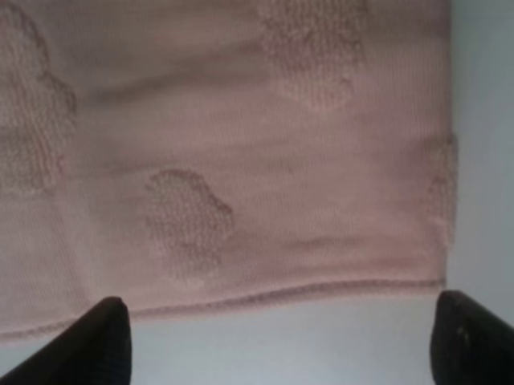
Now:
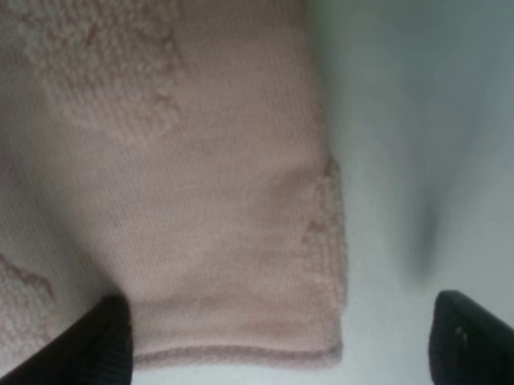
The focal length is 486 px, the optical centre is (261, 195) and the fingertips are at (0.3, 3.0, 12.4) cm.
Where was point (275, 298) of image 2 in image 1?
[403, 237]
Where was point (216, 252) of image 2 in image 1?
[358, 201]
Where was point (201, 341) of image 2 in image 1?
[336, 275]
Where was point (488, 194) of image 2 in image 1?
out of view
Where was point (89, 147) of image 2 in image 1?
[287, 112]
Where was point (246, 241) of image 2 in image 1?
[385, 192]
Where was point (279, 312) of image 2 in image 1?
[406, 248]
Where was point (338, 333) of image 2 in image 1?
[445, 267]
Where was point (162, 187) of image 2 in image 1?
[328, 147]
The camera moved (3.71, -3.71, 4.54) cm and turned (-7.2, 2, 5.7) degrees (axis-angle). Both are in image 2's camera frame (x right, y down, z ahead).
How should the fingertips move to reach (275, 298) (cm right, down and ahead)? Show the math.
Match in image 1: (403, 237)
Lens distortion: small
Corrected for the turn = (403, 237) rotated by (7.2, -2, -5.7) degrees = (385, 162)
Disparity in y = 162 - 298 = -136 px
Pixels from centre = 162 - 195 = -33 px
Depth = (focal length · move down - pixels from centre · move ahead) / disparity = (486 · (-3.71) - (-33) · 4.54) / (-136) = (-1803.06 - (-149.82)) / (-136) = -1653.24 / (-136) = 12.2 cm
Right of the camera = (x - centre x) · depth / focal length = (275 - 261) · 12.2 / 486 = 0.4 cm
Down from the camera = (y - centre y) · depth / focal length = (298 - 195) · 12.2 / 486 = 2.6 cm
Offset = (right, down, depth) - fingertips = (0.4, 2.6, 12.2) - (0.3, 3.0, 12.4) = (0.1, -0.4, -0.2) cm
Between the fingers? yes
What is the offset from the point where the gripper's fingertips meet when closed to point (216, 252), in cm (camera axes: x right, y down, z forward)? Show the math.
Match in image 1: (358, 201)
Lens distortion: small
Corrected for the turn = (358, 201) rotated by (7.2, -2, -5.7) degrees = (338, 131)
Disparity in x = 338 - 216 = 122 px
Pixels from centre = 338 - 261 = 77 px
Depth = (focal length · move right - pixels from centre · move ahead) / disparity = (486 · 3.71 - 77 · 4.54) / 122 = (1803.06 - 349.58) / 122 = 1453.48 / 122 = 11.9 cm
Right of the camera = (x - centre x) · depth / focal length = (216 - 261) · 11.9 / 486 = -1.1 cm
Down from the camera = (y - centre y) · depth / focal length = (252 - 195) · 11.9 / 486 = 1.4 cm
Offset = (right, down, depth) - fingertips = (-1.1, 1.4, 11.9) - (0.3, 3.0, 12.4) = (-1.4, -1.6, -0.5) cm
Between the fingers? maybe
